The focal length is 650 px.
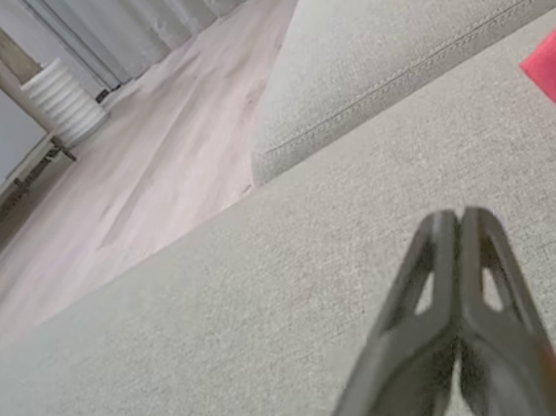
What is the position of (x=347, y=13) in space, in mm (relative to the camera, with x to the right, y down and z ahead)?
(72, -206, 682)

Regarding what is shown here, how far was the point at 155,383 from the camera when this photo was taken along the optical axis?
0.320 metres

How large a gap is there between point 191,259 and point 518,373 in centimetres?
36.0

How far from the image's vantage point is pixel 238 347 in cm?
29.3

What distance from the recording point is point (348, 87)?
59.3 centimetres

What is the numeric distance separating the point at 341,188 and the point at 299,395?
5.38 inches

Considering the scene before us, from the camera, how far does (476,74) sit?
1.181 feet

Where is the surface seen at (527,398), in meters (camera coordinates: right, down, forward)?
(0.026, 0.020, 0.065)

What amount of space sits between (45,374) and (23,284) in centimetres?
187.5

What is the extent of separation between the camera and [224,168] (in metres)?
1.794

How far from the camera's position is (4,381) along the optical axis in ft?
1.579

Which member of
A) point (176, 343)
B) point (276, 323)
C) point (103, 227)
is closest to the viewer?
point (276, 323)

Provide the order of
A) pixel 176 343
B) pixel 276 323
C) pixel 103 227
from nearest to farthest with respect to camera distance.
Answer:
pixel 276 323 → pixel 176 343 → pixel 103 227

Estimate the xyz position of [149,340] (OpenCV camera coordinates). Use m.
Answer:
(-0.063, 0.067, 0.362)

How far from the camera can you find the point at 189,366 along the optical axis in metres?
0.308

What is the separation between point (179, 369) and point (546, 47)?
213 mm

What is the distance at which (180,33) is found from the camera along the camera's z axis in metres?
3.951

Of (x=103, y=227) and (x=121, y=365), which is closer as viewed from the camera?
(x=121, y=365)

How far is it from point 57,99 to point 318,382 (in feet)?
11.085

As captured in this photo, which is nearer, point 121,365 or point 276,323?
point 276,323

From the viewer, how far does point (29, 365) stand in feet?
1.540

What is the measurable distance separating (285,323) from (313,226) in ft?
0.224
